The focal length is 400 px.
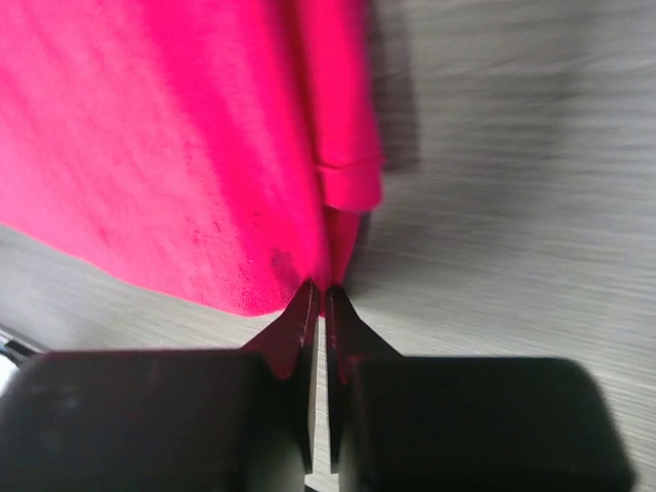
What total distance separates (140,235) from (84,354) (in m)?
0.155

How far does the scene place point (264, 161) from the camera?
0.122 m

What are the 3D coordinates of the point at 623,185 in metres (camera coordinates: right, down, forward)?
(0.064, -0.013, 0.086)

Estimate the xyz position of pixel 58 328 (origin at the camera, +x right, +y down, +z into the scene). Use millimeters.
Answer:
(-255, 78, 374)

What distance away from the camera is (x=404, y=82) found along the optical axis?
0.317 feet

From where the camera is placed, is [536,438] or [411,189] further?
[411,189]

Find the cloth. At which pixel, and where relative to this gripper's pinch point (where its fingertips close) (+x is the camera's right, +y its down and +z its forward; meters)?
(205, 154), offset (-0.038, -0.048, -0.018)

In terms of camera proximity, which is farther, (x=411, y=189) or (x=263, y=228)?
(x=263, y=228)

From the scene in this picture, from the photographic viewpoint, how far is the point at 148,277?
0.193m

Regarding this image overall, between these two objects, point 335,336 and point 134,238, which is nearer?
point 335,336

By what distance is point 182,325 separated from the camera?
236 millimetres

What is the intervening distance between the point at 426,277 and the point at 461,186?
0.034 meters

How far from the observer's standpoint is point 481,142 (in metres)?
0.096

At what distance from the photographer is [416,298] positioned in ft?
0.441

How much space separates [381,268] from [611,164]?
0.229 ft

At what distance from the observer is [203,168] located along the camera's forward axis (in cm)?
13.5

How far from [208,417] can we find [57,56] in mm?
158

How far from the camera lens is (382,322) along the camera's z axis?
15.0 cm
